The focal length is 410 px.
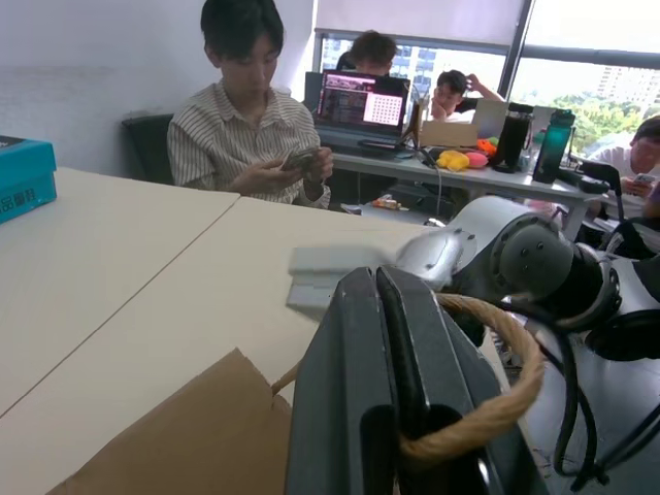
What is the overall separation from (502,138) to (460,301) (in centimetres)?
138.9

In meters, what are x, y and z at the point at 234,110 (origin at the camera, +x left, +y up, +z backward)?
(0.254, 0.385, -1.111)

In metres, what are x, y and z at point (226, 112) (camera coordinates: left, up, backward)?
(0.277, 0.379, -1.110)

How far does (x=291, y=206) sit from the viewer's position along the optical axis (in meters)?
0.788

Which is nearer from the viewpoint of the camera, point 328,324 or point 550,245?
point 328,324

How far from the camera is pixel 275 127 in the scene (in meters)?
1.214

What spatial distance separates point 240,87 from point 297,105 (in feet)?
0.894

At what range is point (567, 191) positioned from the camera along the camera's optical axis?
4.001 ft

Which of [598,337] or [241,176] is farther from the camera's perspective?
[241,176]

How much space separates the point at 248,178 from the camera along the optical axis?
107.7 cm

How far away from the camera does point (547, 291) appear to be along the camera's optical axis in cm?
27.2

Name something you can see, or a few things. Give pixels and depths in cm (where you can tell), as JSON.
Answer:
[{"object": "person", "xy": [253, 134], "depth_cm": 116.9}, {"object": "rope handle", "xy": [504, 409]}]

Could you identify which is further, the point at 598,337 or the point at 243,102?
the point at 243,102

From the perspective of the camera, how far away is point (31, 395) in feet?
1.093

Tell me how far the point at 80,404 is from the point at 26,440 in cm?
4.1

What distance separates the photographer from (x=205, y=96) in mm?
1122

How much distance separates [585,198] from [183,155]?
3.927 ft

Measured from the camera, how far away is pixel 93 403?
0.331 m
